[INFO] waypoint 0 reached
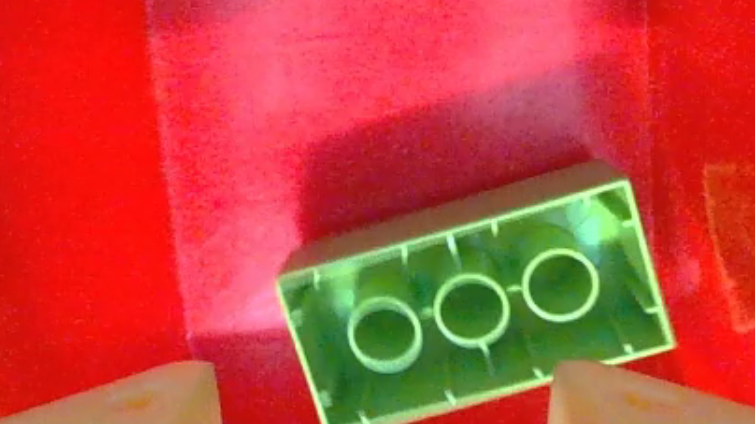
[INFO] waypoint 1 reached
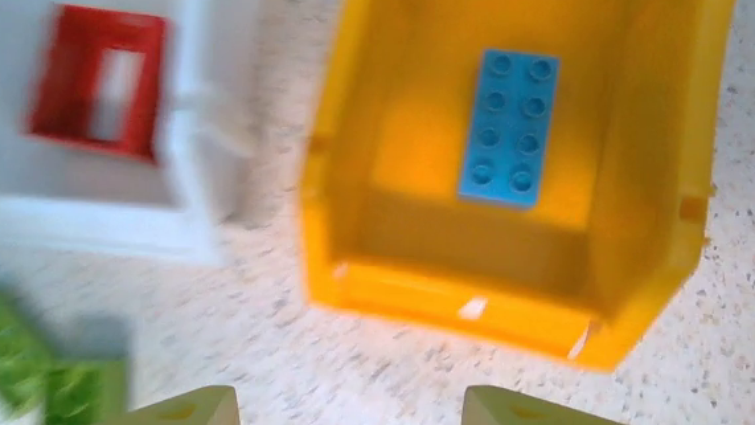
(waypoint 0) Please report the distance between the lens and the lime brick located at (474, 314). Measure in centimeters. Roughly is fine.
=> Its depth is about 13 cm.
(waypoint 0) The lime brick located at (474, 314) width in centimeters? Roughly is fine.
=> 3 cm wide.
